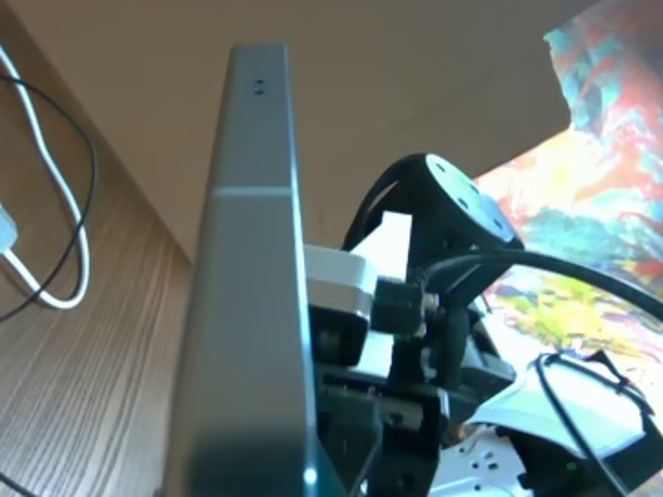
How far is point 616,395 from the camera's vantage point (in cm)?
46.7

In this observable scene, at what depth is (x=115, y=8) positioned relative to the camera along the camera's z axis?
813 millimetres

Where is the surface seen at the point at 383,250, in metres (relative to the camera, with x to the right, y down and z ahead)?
(0.017, 0.001, 0.210)

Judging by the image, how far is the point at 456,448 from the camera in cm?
53.3

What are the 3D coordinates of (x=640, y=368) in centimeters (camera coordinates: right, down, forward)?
(144.3, 56.8, 296.2)

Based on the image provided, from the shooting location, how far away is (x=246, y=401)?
0.198 feet

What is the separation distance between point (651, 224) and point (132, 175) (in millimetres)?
2382

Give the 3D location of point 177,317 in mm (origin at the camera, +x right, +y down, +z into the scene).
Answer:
(-230, 103, 860)

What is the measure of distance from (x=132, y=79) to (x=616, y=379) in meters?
0.73

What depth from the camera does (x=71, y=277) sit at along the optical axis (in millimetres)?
642

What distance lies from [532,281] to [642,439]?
7.588 feet

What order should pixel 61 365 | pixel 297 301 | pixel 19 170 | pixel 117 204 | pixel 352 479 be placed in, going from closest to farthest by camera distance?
1. pixel 297 301
2. pixel 352 479
3. pixel 61 365
4. pixel 19 170
5. pixel 117 204

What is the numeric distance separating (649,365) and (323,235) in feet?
8.28

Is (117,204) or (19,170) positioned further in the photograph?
(117,204)

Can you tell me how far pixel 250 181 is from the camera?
9.3cm

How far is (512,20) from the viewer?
876 mm

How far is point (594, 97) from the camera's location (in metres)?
2.41

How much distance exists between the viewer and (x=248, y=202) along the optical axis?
0.291ft

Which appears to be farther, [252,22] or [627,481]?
[252,22]

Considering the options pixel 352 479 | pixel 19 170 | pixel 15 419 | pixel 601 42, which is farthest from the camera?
pixel 601 42

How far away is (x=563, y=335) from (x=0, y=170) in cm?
269.8

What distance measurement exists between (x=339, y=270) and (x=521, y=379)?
0.24 metres
